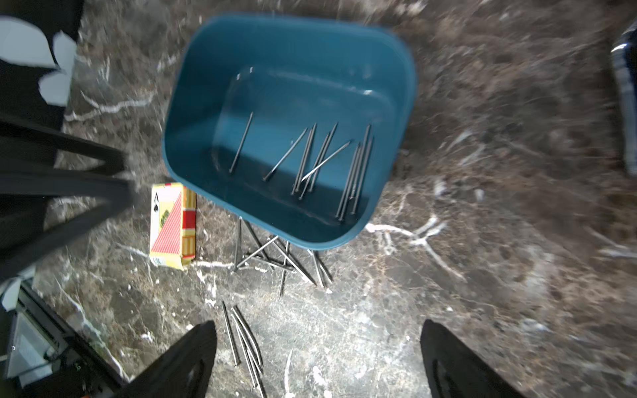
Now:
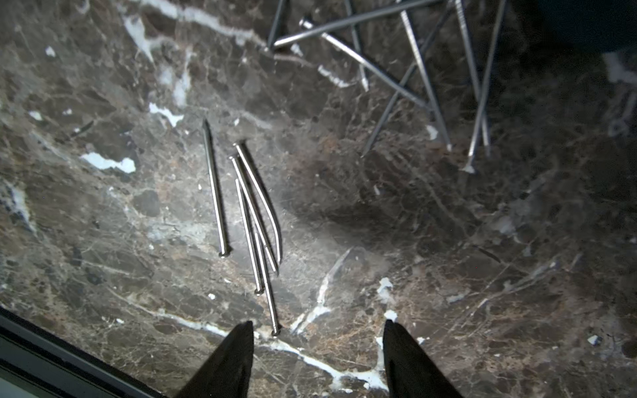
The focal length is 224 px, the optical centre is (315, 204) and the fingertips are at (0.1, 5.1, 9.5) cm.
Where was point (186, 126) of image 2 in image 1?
[217, 305]
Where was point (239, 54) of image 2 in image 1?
[229, 271]
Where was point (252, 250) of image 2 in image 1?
[248, 361]
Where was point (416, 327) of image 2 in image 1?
out of view
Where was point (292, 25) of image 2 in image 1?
[243, 256]
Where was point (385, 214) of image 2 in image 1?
[300, 326]
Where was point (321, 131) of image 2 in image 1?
[262, 292]
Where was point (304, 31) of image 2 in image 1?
[247, 256]
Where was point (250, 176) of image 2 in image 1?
[240, 321]
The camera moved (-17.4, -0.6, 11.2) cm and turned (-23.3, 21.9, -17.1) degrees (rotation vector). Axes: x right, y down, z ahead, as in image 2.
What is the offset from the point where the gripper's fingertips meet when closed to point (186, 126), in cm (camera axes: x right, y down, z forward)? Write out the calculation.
Same point in image 1: (217, 305)
Lens distortion: small
Corrected for the turn = (217, 305) rotated by (23.3, -21.9, 17.1) degrees = (82, 169)
Disparity in x = 82 − 186 = -104 px
Pixels from centre = 82 − 315 = -233 px
Depth = (focal length × move right − pixels from centre × move ahead) / disparity = (224 × (-17.4) − (-233) × 11.2) / (-104) = (-3897.6 − (-2609.6)) / (-104) = -1288 / (-104) = 12.4 cm
Right of the camera ≈ -7.2 cm
Down from the camera ≈ -4.0 cm
Offset = (right, down, depth) − fingertips = (-7.2, -4.0, 12.4) − (0.1, 5.1, 9.5) = (-7.3, -9.1, 2.9) cm
Would the fingertips close on that exact spot? no
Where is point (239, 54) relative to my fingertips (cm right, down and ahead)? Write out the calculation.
Same point in image 1: (229, 271)
Lens distortion: small
Corrected for the turn = (229, 271) rotated by (23.3, -21.9, 17.1) degrees = (103, 133)
Disparity in x = 103 − 239 = -136 px
Pixels from centre = 103 − 315 = -212 px
Depth = (focal length × move right − pixels from centre × move ahead) / disparity = (224 × (-17.4) − (-212) × 11.2) / (-136) = (-3897.6 − (-2374.4)) / (-136) = -1523.2 / (-136) = 11.2 cm
Right of the camera ≈ -3.8 cm
Down from the camera ≈ -7.0 cm
Offset = (right, down, depth) − fingertips = (-3.8, -7.0, 11.2) − (0.1, 5.1, 9.5) = (-3.9, -12.1, 1.7) cm
Would the fingertips close on that exact spot? no
